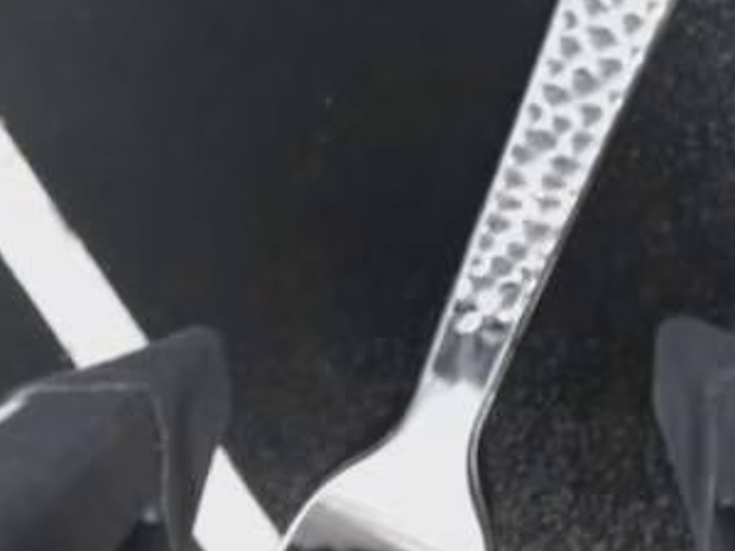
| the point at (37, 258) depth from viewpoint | 0.19 metres |
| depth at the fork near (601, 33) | 0.17 metres |
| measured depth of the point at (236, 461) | 0.19 metres |
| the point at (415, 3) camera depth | 0.18 metres |
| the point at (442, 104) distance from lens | 0.18 metres |
